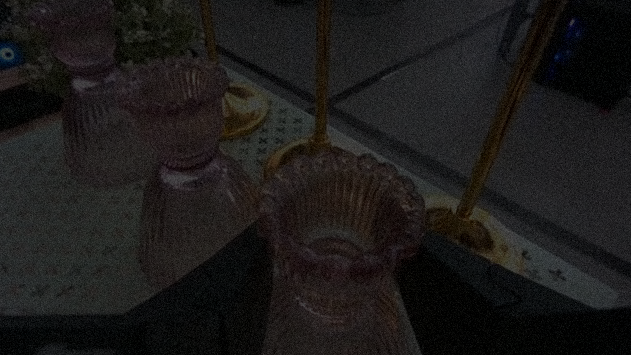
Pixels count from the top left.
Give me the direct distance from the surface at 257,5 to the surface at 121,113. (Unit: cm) 337.4
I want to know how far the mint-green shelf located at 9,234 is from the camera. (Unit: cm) 18.5
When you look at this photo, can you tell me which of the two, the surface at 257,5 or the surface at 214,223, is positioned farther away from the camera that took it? surface at 257,5
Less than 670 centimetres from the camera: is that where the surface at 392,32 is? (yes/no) yes
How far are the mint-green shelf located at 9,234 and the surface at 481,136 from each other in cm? 201.0
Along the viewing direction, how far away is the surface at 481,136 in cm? 191.3
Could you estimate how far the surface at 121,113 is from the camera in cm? 20.6
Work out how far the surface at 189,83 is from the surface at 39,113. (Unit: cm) 48.7
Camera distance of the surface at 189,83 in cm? 13.3
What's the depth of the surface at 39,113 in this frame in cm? 48.9
